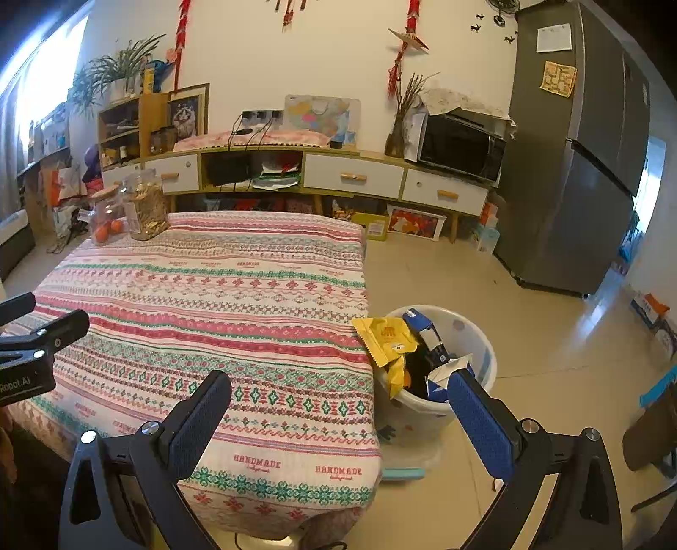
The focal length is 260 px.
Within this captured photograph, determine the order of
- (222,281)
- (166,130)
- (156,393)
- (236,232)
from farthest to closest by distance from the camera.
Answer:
(166,130) → (236,232) → (222,281) → (156,393)

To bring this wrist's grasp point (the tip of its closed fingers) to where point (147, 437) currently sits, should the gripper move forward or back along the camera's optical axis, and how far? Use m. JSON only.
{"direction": "back", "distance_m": 0.074}

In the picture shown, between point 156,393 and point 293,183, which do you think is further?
point 293,183

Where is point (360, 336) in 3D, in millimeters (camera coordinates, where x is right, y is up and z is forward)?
(25, -46, 305)

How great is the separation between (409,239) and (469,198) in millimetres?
400

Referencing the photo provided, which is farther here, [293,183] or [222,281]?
[293,183]

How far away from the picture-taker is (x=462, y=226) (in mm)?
1400

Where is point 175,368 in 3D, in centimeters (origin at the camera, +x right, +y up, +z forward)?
(-18.1, -7.9, 23.9)

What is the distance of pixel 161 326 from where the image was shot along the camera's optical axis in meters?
0.28

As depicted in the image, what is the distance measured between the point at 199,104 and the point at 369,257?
4.279 ft

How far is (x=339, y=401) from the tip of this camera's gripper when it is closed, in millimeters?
136

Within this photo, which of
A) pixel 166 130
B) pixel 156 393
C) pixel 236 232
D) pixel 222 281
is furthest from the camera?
pixel 166 130

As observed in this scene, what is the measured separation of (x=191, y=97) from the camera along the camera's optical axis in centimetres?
97.4

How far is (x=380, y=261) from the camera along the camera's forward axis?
1.10 meters

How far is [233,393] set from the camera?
22.7 cm

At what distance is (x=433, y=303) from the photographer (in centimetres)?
91.8

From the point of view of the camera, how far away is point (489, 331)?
2.711 feet

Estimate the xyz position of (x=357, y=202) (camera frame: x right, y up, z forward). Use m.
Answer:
(0.090, 0.474, 1.247)

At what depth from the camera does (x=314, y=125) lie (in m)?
1.18

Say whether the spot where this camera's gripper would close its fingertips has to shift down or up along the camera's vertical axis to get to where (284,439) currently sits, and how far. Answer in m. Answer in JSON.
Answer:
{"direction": "down", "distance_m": 0.088}

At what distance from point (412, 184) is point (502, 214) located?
1.952 feet

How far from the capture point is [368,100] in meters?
1.09

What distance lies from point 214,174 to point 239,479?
1.36 m

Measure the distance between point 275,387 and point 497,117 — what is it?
1.34 m

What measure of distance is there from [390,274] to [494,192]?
2.800ft

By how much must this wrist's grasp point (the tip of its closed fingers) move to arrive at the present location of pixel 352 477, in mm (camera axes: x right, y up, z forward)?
(10, -116, 54)

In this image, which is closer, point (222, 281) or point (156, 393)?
point (156, 393)
